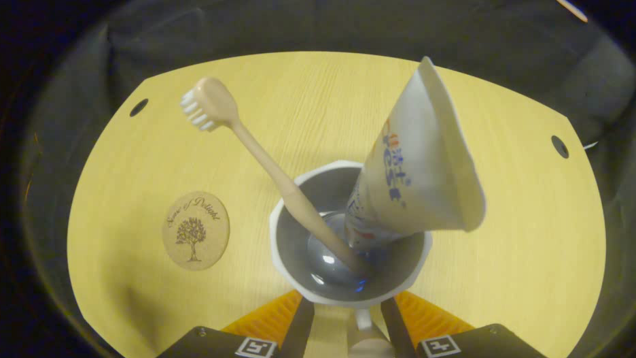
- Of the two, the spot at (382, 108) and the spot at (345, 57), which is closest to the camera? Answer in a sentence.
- The spot at (382, 108) is closest.
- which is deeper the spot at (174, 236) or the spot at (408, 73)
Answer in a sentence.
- That's the spot at (408, 73).
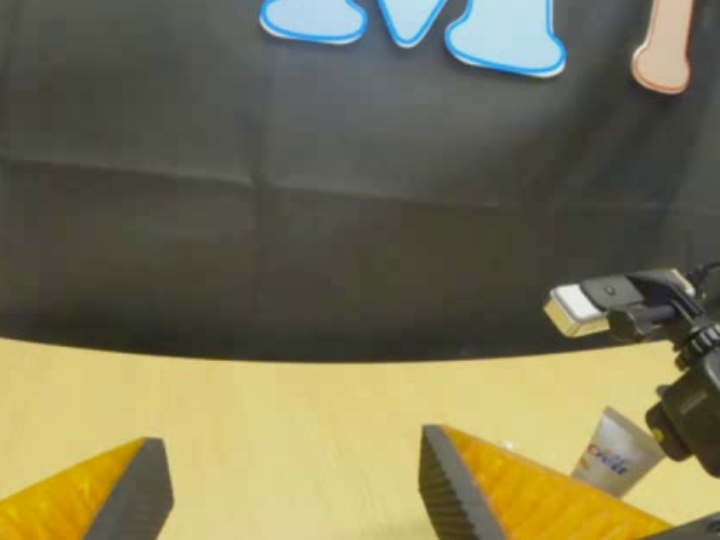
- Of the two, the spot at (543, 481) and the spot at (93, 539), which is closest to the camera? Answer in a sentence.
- The spot at (93, 539) is closest.
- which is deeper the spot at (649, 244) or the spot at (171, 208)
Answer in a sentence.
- That's the spot at (649, 244).
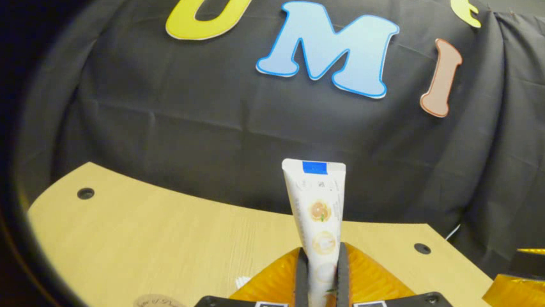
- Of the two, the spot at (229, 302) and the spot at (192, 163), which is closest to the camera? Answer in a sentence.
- The spot at (229, 302) is closest.
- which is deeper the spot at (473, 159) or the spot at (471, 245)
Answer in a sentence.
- That's the spot at (473, 159).
